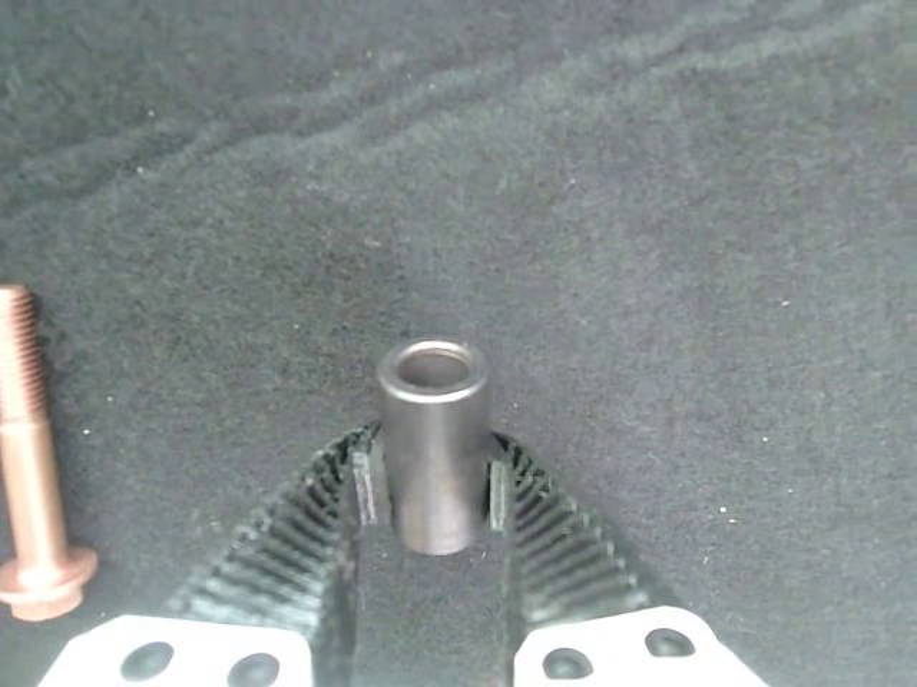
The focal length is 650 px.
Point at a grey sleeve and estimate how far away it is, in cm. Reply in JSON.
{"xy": [433, 431], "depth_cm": 10.5}
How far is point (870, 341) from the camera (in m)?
0.135
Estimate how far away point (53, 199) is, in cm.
13.5
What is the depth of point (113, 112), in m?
0.128
